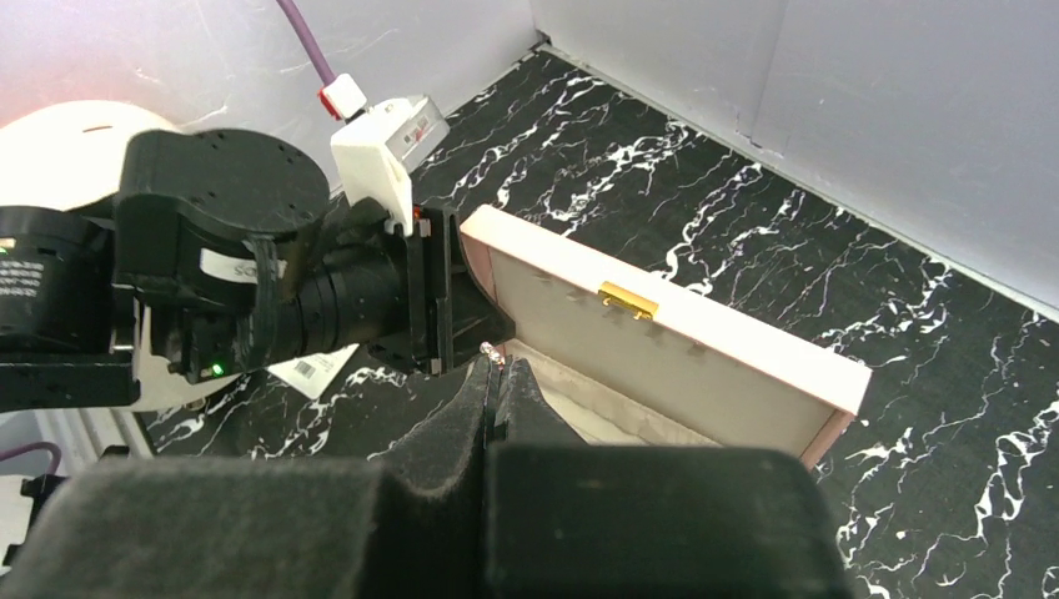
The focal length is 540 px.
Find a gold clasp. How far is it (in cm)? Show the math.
Position in the image: (616, 293)
Opposite edges: (598, 289), (654, 314)
Size in pixels = sqrt((654 - 598)^2 + (314 - 289)^2) = 61 px
True size ≈ 3.1 cm
Depth = focal length * true size / size in pixels = 540 * 3.1 / 61 = 27.4 cm
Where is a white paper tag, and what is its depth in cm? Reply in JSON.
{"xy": [306, 373], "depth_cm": 57.3}
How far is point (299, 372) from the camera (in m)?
0.58
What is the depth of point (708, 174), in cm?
63.6
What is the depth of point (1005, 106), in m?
0.43
